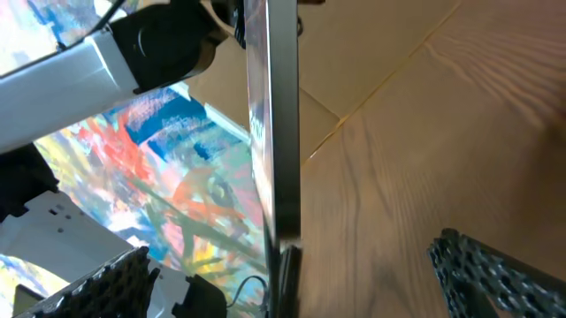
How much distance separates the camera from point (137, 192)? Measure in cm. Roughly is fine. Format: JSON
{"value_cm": 106}

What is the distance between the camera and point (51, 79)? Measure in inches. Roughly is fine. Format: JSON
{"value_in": 9}

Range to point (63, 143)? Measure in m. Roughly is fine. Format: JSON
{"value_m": 0.99}

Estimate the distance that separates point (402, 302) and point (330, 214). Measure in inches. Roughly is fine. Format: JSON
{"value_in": 10}

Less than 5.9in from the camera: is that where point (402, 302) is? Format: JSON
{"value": false}

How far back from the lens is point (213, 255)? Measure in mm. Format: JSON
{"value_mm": 1188}

